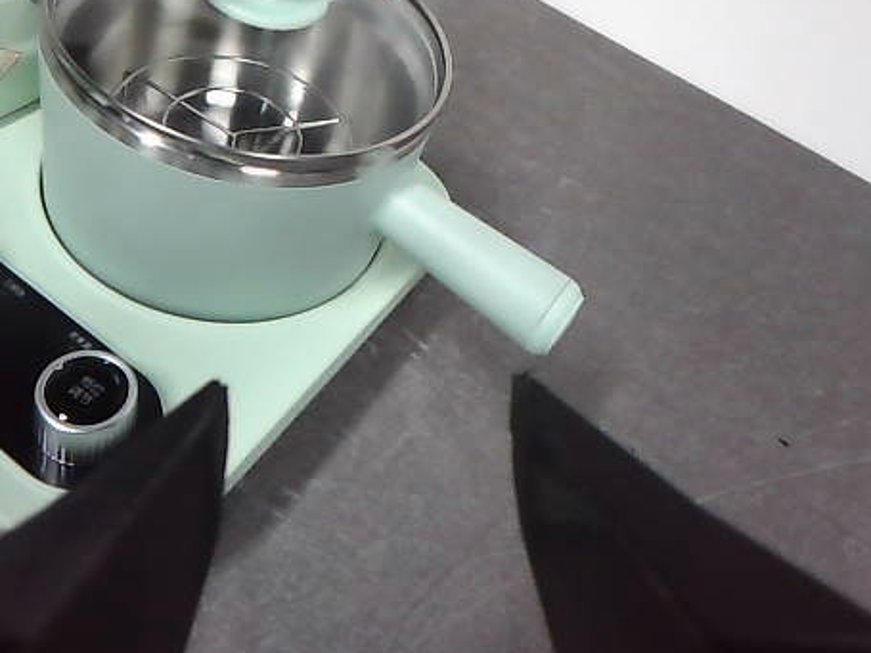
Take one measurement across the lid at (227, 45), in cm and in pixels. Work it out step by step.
True size ~ 15.5 cm
Edge pixels: (44, 45), (445, 45)
Apparent size = 445 - 44 = 401 px
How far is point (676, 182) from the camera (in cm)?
58.9
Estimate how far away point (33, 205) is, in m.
0.359
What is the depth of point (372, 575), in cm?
34.6
